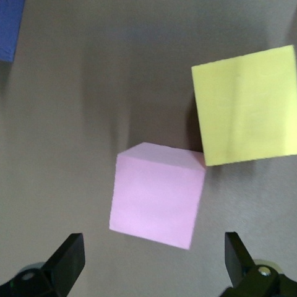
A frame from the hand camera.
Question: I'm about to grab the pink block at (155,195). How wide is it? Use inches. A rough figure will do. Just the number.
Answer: 2

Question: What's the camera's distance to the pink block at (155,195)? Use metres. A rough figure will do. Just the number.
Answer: 0.16

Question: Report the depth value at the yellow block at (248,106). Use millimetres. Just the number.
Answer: 142

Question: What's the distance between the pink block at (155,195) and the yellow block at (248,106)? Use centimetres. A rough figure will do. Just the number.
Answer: 8

